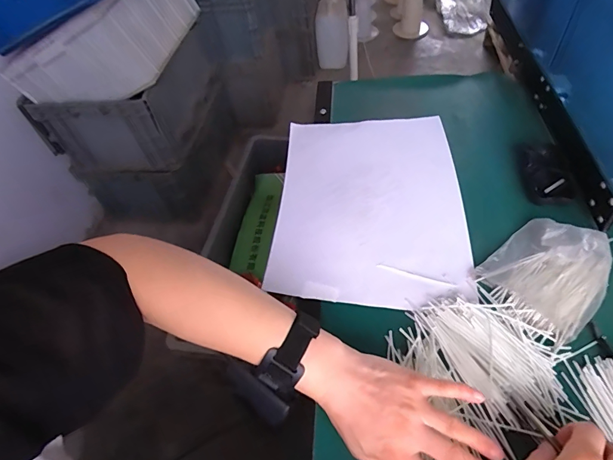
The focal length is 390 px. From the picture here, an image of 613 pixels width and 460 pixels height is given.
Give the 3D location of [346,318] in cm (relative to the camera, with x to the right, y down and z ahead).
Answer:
(4.6, 10.0, 43.3)

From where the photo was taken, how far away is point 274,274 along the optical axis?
466 millimetres

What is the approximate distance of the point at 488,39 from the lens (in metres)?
2.403

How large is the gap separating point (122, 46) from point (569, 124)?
3.849 feet

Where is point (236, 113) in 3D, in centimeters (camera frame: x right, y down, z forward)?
(-31.1, -52.0, 174.6)

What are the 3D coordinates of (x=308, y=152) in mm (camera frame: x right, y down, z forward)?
(4, -123, 615)

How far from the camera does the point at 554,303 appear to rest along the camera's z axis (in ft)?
1.324

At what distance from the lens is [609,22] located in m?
0.582

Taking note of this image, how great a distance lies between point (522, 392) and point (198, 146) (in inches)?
61.24

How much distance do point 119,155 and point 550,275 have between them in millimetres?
1347

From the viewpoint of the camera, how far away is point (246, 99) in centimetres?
178.1

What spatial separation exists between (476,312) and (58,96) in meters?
1.418

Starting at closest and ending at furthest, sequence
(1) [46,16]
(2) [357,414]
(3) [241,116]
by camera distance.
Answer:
(2) [357,414]
(1) [46,16]
(3) [241,116]

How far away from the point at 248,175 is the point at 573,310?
799 mm

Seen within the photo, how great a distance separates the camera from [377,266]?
0.468 m

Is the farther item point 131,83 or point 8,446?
point 131,83

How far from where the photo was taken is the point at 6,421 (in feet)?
0.719

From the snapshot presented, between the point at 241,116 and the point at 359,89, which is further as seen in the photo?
the point at 241,116

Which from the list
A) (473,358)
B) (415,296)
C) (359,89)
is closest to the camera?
(473,358)

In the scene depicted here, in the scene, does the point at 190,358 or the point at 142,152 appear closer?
the point at 190,358

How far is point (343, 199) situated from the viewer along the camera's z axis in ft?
1.795

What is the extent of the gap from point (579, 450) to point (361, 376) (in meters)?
0.167

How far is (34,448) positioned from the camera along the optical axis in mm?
235
